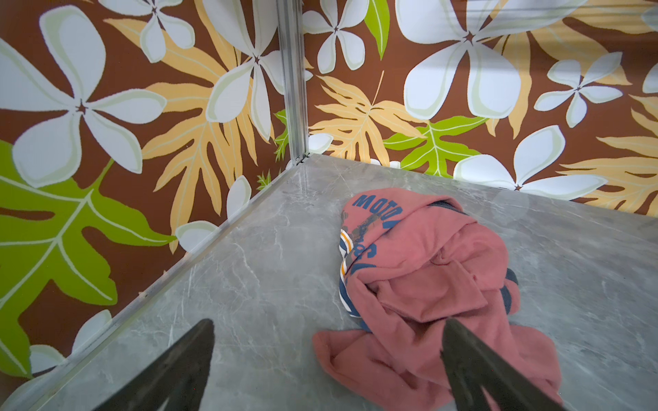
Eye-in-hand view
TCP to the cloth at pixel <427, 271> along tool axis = 11.5 cm
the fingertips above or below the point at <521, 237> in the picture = below
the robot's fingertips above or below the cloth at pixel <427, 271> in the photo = below
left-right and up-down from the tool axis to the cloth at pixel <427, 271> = 10.1 cm to the right and 7.2 cm down
